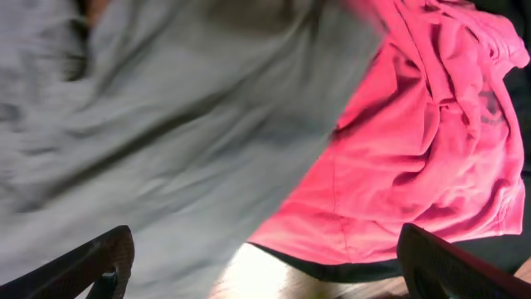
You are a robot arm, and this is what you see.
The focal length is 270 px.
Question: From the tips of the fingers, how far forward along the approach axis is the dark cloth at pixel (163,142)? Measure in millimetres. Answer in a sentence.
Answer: Along the gripper's pointing direction, the dark cloth at pixel (163,142) lies ahead of the fingertips by 181mm.

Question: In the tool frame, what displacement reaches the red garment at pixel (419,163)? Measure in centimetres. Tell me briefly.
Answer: Move 15.3cm to the right, 5.2cm down and 16.4cm forward.

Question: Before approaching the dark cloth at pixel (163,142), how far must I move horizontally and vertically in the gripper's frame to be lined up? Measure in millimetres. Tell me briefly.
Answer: You'd move 104mm to the left and 38mm down.

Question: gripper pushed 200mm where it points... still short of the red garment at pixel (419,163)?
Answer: no

